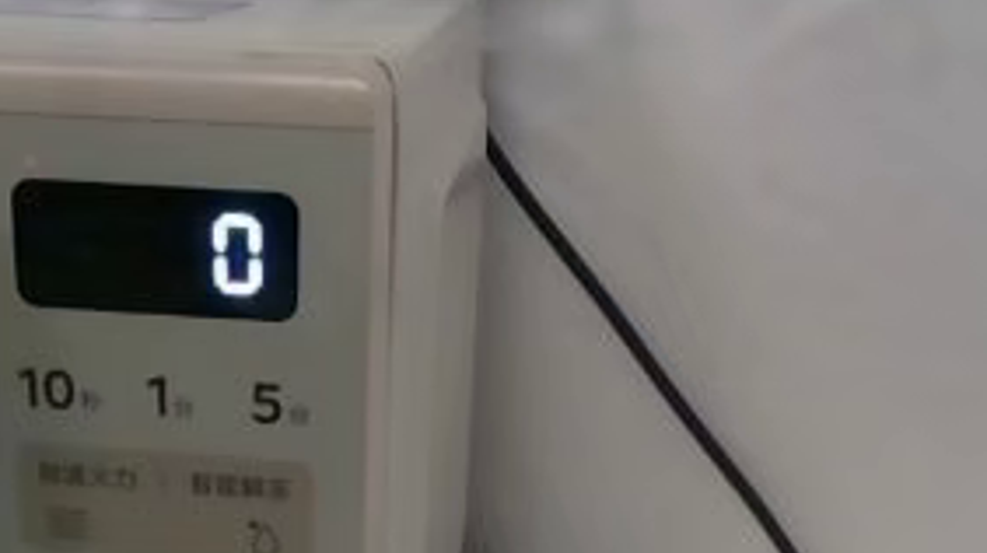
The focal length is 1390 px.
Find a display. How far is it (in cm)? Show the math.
Position in the image: (208, 253)
Endpoints: (17, 243), (296, 257)
Apparent size = √((296 − 17)² + (257 − 243)²) = 279 px
Real size ≈ 5.3 cm
Distance from the camera = focal length × real size ÷ apparent size = 1390 × 5.3 ÷ 279 = 26.4 cm
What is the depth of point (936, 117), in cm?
52.1
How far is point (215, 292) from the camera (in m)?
0.256
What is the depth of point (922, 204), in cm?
53.3
